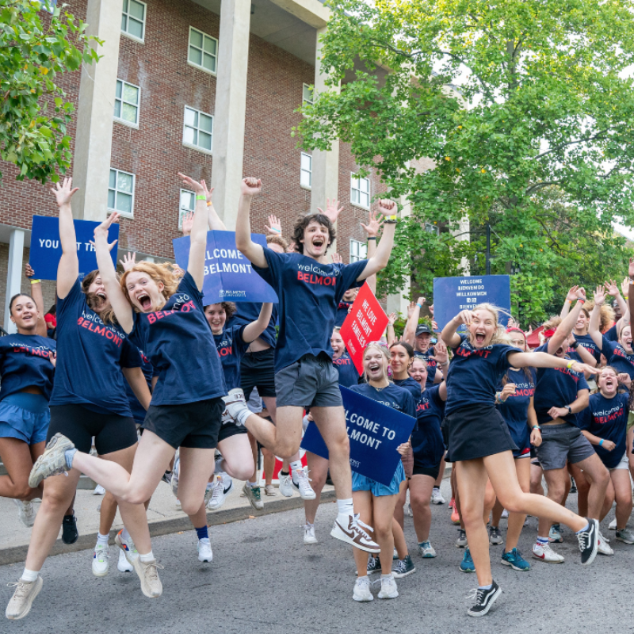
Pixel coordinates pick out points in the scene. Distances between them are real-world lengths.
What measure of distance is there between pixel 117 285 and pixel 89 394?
2.54ft

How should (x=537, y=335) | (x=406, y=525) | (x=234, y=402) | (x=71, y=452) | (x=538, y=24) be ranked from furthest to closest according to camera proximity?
(x=538, y=24), (x=537, y=335), (x=406, y=525), (x=234, y=402), (x=71, y=452)

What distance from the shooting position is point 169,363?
14.8ft

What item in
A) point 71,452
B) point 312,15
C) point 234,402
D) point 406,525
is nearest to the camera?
point 71,452

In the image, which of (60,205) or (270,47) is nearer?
(60,205)

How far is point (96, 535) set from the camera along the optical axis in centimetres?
658

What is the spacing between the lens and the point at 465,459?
17.3ft

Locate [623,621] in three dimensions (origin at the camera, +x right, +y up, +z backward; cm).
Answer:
(211, -210, -478)

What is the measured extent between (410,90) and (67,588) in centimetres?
1775

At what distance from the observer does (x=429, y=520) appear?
651 centimetres

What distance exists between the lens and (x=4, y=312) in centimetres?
1788

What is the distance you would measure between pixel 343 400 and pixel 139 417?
7.13ft

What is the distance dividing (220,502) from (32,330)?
2.41 metres

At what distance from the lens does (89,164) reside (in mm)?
17156

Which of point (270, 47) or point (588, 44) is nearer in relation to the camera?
point (588, 44)

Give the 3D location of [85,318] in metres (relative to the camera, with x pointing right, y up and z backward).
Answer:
(-1.67, -0.01, -5.02)

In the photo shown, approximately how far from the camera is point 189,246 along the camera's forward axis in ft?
22.8

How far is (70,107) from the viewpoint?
7.75 m

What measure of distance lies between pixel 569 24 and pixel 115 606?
1982 centimetres

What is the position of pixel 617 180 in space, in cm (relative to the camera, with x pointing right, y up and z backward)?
(793, 361, -1834)

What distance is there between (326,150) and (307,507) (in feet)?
49.6

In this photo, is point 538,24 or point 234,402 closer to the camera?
point 234,402

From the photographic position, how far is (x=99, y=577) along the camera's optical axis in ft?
18.1
